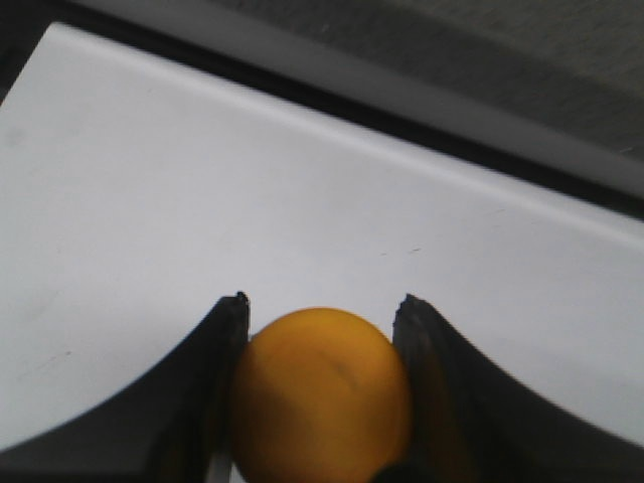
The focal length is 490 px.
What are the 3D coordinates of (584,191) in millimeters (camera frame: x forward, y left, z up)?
(320, -167, 19)

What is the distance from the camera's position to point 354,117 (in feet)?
1.018

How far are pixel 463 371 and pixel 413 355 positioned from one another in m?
0.018

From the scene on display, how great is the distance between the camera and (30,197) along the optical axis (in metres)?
0.257

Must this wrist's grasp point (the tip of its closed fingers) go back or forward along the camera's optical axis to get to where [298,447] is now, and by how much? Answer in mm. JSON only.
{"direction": "back", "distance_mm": 29}

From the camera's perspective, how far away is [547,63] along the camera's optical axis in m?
0.225

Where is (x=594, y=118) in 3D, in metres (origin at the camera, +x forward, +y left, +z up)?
(0.247, -0.134, 0.051)

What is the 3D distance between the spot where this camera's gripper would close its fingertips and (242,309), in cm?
2.5

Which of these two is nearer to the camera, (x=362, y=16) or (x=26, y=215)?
(x=362, y=16)

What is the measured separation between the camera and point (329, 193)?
0.948 ft

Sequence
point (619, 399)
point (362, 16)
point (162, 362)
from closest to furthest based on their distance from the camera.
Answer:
point (162, 362)
point (362, 16)
point (619, 399)

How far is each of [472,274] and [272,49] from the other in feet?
0.561

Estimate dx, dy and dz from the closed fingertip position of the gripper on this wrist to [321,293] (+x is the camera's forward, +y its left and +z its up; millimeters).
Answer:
(153, 0, -6)

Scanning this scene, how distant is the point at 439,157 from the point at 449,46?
0.295ft

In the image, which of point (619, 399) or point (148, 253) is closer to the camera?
point (148, 253)

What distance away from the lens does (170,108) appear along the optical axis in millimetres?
288

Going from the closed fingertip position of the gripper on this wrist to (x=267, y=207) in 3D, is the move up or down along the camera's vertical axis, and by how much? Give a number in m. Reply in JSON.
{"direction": "up", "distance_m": 0.040}

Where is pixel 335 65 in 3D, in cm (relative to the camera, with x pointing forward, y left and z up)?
(27.3, -0.7, 8.5)

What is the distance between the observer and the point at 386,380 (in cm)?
9.6

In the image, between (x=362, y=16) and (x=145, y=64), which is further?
(x=145, y=64)

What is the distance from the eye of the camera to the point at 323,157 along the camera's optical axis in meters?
0.295

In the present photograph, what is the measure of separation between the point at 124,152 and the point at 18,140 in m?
0.053

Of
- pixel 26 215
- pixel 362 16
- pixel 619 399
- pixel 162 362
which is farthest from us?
pixel 619 399

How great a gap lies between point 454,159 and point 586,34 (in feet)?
0.334

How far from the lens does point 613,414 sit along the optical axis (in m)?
0.278

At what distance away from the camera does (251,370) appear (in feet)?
0.318

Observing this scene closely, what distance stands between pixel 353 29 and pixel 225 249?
5.09 inches
